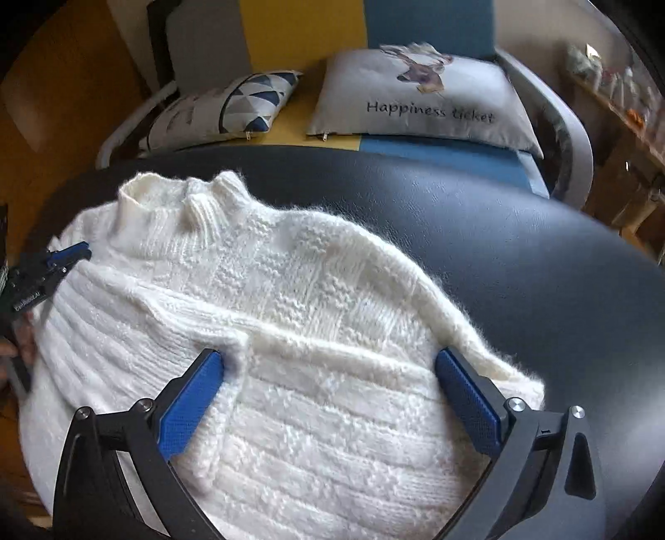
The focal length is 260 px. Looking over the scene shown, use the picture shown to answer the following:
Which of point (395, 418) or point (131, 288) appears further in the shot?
point (131, 288)

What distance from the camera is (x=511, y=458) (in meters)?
0.041

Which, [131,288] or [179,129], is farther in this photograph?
[179,129]

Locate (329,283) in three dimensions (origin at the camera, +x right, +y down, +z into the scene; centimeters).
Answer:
(0.1, 0.3, 13.9)

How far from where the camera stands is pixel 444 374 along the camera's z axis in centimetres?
10.3

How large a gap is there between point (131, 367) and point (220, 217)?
4.97 inches

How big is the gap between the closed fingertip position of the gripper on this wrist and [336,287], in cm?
3.3

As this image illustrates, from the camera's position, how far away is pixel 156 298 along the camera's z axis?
0.495ft

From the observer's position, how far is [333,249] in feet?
0.478

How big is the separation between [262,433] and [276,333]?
5.4 centimetres

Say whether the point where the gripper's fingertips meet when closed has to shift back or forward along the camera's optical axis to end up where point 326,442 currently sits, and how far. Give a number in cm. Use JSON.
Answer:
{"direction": "back", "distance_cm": 2.5}

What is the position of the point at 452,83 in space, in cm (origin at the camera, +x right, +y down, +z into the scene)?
(26.9, -42.1, 38.2)

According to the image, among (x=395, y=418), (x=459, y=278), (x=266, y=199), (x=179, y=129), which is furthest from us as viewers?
(x=179, y=129)

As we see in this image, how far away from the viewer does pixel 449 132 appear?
432mm

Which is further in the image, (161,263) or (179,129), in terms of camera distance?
(179,129)

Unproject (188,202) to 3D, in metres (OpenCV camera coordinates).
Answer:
(-0.109, -0.059, 0.174)

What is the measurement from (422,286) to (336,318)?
0.048 metres

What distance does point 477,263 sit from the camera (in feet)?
0.457

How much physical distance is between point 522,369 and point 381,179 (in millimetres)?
162

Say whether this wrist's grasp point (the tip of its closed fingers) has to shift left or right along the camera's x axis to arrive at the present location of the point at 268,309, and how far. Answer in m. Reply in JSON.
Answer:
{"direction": "left", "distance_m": 0.034}

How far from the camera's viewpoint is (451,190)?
0.167 meters

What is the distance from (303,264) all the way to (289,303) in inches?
0.95

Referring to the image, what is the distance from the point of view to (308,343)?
12.4cm

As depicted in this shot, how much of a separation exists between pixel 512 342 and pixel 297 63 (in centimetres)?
86.1

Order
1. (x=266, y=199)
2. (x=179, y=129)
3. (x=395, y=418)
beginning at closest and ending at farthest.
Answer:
(x=395, y=418)
(x=266, y=199)
(x=179, y=129)

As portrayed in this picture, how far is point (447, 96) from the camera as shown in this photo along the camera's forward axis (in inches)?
15.43

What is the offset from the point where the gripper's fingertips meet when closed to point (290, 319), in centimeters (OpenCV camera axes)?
(-2.1, -1.5, 0.5)
